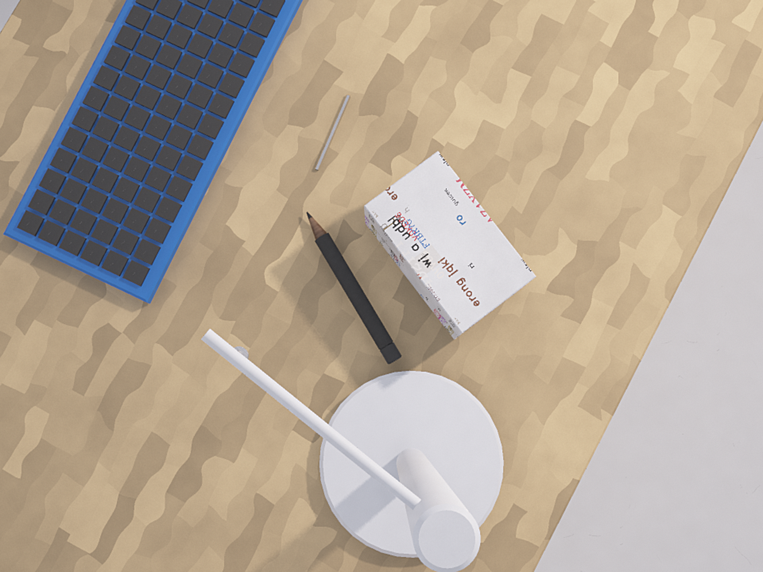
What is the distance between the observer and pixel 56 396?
77.1cm

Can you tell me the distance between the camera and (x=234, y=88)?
0.784m

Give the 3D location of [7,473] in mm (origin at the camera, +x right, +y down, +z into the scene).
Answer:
(-297, 149, 764)

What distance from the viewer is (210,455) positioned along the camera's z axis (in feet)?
2.511

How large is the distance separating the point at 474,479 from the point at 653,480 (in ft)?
2.843

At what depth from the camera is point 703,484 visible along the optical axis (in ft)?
4.992

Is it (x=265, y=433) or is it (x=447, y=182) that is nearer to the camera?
(x=447, y=182)

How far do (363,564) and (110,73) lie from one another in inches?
17.49

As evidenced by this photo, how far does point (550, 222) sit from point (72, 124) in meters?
0.398

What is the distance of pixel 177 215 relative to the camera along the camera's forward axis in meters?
0.774

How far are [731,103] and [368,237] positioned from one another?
322 millimetres

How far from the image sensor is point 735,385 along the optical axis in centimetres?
154.0

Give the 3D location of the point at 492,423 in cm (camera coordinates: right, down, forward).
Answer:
(8.7, 10.8, 75.6)

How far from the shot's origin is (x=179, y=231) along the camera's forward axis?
2.535 ft

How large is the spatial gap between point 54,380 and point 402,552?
30.9 cm

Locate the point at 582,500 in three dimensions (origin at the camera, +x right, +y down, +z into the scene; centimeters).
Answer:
(31.8, 33.9, 151.9)

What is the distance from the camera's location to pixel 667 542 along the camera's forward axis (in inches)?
59.49

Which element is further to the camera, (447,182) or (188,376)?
(188,376)

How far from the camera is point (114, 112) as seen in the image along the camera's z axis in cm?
78.2

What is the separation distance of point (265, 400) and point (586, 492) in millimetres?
889
